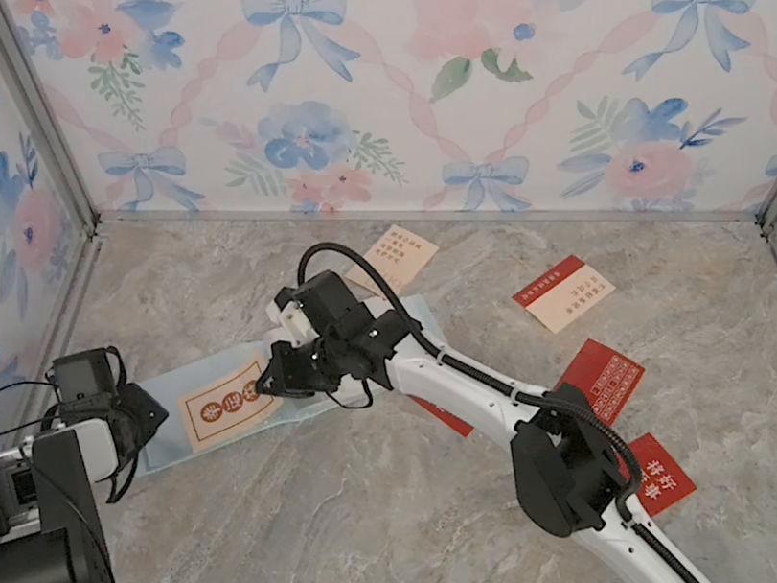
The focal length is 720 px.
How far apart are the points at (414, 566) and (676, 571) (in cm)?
31.6
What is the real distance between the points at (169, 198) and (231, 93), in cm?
25.2
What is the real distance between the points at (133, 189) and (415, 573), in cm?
78.9
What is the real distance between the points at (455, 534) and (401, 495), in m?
0.08
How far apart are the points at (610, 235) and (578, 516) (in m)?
0.65
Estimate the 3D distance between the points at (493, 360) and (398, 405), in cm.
16.0
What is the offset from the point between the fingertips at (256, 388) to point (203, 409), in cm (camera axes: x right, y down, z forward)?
-7.4, 3.0, 0.5
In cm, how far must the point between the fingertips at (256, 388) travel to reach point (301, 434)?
8.9
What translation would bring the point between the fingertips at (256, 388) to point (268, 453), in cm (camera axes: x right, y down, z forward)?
2.2, 8.2, -2.9
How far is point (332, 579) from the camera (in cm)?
85.7
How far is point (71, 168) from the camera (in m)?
1.18
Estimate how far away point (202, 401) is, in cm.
99.9
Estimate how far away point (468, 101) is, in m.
1.09
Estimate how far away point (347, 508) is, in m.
0.91
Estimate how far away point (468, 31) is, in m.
1.00
